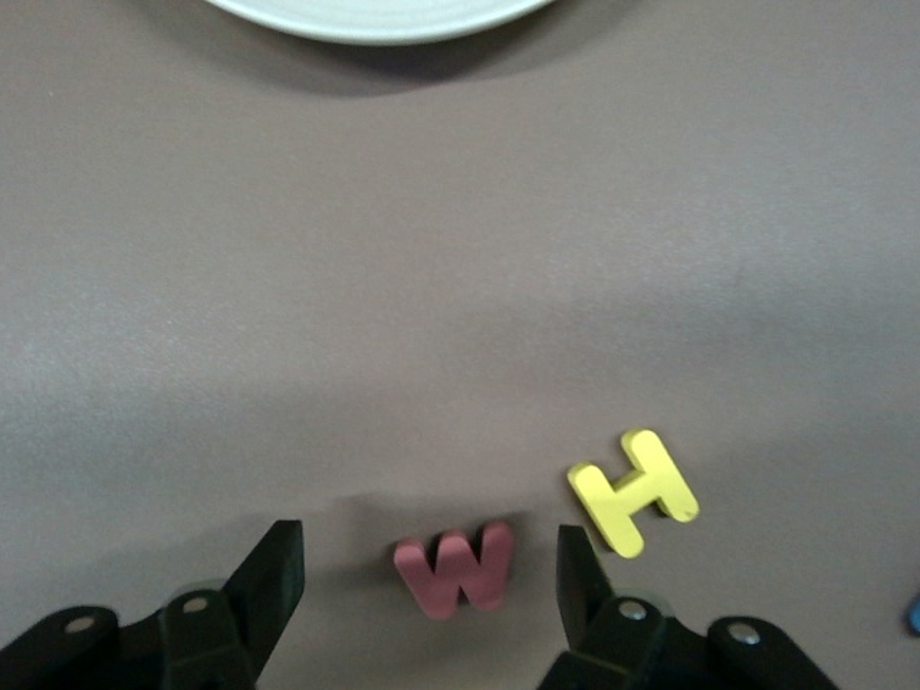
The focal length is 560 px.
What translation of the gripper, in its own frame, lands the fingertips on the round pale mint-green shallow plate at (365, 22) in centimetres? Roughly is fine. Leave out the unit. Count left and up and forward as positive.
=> [+2, +15, +0]
